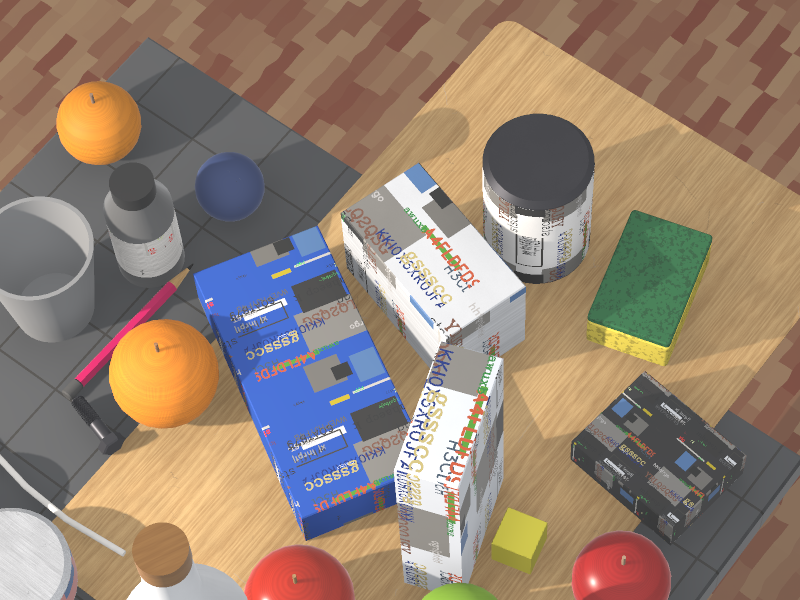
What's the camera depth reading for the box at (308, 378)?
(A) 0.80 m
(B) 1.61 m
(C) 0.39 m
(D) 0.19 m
(B)
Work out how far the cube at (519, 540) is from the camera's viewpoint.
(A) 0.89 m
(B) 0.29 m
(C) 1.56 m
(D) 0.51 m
(C)
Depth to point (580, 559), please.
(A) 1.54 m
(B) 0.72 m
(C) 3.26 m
(A)
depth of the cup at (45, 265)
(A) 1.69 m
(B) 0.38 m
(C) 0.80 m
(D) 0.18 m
(A)
